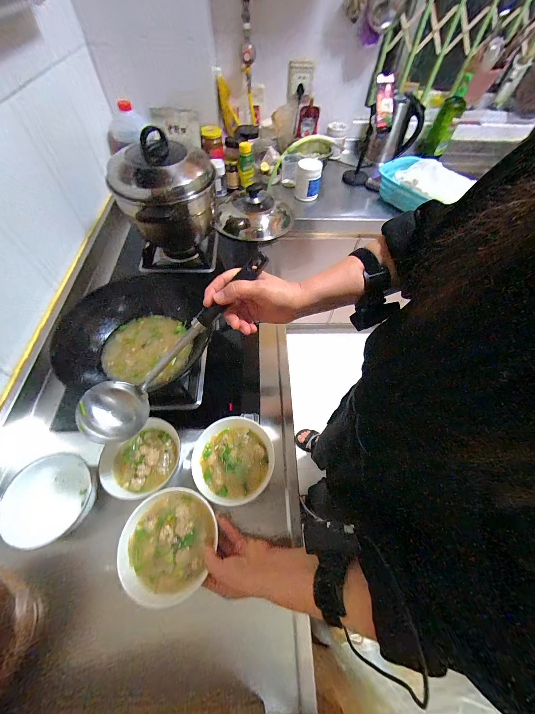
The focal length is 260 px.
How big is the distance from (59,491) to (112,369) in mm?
239

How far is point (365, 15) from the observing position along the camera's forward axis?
91.8 centimetres

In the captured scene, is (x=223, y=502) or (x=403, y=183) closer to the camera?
(x=223, y=502)

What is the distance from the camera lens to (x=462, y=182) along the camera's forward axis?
3.225 ft

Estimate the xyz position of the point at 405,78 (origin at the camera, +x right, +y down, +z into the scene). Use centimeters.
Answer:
(60.4, -121.4, 114.8)

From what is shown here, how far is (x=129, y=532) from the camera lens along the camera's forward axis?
0.429 m

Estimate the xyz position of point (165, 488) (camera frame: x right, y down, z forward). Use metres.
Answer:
(-0.176, 0.226, 0.451)

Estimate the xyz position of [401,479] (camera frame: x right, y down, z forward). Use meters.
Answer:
(0.181, 0.166, 0.356)

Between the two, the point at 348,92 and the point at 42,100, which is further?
the point at 348,92

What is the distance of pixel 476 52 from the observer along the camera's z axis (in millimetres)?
1027

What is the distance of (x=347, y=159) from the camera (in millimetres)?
1233

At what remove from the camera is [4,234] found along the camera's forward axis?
0.585 meters

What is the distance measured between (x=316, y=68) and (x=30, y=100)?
0.980 m

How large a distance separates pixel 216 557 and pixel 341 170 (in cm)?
146.7

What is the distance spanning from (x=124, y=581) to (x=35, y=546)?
152 millimetres

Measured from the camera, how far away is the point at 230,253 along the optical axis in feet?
2.970

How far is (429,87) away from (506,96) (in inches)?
14.26

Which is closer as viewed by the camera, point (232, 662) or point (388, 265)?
point (388, 265)

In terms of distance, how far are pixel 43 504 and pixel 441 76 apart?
1.981 m

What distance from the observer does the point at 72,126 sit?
84.2 cm

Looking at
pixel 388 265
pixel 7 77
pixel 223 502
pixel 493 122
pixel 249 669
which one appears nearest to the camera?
pixel 388 265

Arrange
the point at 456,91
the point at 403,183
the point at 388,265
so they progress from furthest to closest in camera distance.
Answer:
the point at 456,91, the point at 403,183, the point at 388,265

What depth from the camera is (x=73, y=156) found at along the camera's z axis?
930 mm
